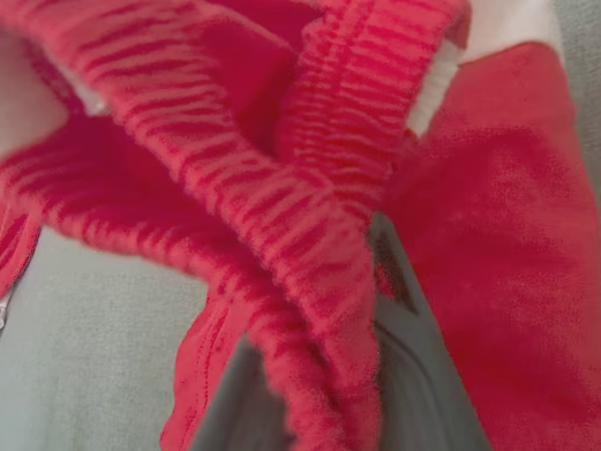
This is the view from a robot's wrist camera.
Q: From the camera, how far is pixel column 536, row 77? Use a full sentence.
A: Looking through the camera, pixel column 536, row 77 is about 134 mm away.
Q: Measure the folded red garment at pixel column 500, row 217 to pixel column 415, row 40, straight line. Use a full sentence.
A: The actual distance between the folded red garment at pixel column 500, row 217 and pixel column 415, row 40 is close to 61 mm.
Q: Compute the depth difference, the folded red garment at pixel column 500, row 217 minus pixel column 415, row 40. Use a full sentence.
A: From the viewpoint, the folded red garment at pixel column 500, row 217 is farther than pixel column 415, row 40 by approximately 46 mm.
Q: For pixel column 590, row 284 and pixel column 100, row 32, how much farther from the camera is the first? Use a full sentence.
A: With pixel column 100, row 32 set to zero depth, pixel column 590, row 284 sits at 61 mm.
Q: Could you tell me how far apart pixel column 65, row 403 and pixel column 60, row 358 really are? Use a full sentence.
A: The estimated distance from pixel column 60, row 358 to pixel column 65, row 403 is 40 mm.
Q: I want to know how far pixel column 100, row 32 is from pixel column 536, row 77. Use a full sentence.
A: As the crow flies, pixel column 100, row 32 to pixel column 536, row 77 is 104 mm.
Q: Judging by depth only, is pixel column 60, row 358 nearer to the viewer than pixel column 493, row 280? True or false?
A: false
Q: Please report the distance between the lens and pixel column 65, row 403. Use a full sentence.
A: The camera is separated from pixel column 65, row 403 by 430 mm.
